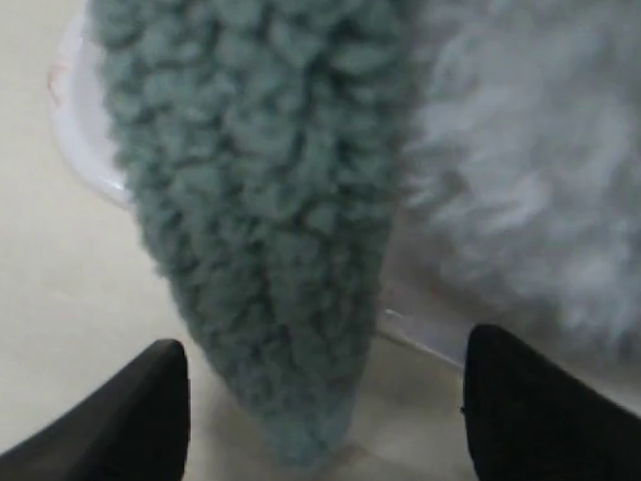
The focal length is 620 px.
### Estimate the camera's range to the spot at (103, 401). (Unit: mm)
90

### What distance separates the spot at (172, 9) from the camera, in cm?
6.0

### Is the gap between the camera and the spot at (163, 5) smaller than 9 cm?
yes

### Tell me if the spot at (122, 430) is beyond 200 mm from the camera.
no

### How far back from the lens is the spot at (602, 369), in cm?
13.4

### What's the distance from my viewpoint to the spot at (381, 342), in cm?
14.5

